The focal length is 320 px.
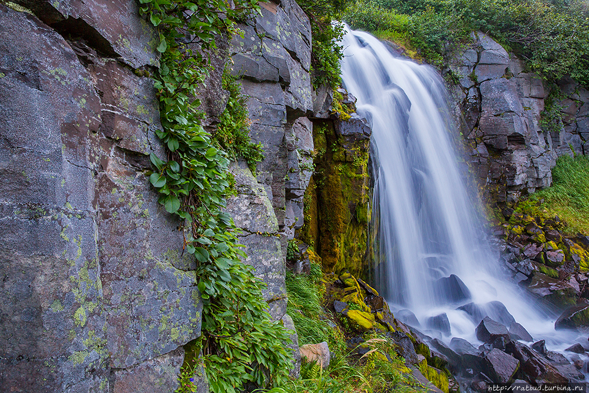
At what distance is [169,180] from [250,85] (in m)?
2.54

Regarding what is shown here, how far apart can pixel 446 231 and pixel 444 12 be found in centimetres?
965

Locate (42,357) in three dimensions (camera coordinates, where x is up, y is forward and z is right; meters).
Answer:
(-0.75, 1.48, -1.16)

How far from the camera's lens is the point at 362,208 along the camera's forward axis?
792 centimetres

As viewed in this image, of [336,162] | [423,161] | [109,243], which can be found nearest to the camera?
[109,243]

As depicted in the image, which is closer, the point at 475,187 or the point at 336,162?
the point at 336,162

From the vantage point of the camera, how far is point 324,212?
798 cm

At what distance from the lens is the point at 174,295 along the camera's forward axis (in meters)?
2.23

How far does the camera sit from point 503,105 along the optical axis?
12227 mm

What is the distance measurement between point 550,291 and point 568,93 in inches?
403

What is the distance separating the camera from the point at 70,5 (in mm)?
1787

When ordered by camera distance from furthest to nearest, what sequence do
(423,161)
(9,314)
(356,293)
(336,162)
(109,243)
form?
(423,161) → (336,162) → (356,293) → (109,243) → (9,314)

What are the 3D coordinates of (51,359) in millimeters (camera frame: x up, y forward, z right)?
(-764, 1503, -1138)

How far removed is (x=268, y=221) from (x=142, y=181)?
168cm

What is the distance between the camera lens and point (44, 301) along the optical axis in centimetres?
151

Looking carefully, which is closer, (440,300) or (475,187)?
(440,300)

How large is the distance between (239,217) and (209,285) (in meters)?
1.04

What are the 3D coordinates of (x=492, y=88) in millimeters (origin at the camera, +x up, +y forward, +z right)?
(4188, 12461, 7700)

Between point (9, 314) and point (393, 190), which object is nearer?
point (9, 314)

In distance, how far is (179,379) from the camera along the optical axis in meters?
2.12

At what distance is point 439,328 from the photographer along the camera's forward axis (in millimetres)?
7547

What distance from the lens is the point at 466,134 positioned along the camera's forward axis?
12.4 metres

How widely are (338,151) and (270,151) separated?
364cm
